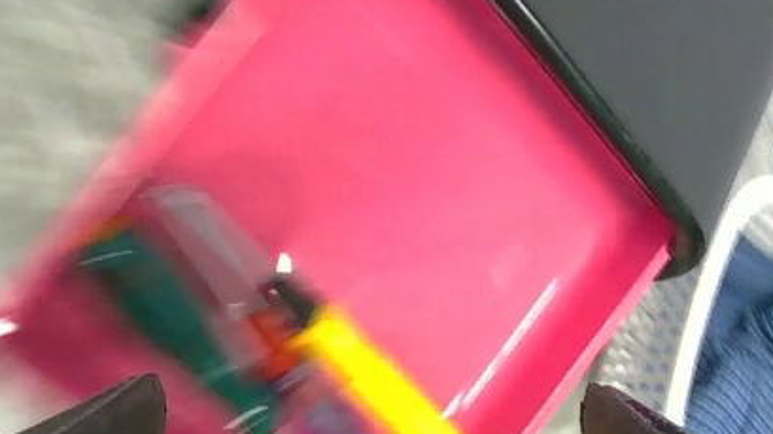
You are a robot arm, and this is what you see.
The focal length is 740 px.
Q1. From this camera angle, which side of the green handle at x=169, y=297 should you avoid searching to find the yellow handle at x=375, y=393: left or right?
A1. left

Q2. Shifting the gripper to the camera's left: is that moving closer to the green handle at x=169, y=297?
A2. yes

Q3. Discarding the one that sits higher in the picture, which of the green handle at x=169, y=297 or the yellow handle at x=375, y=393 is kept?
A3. the yellow handle

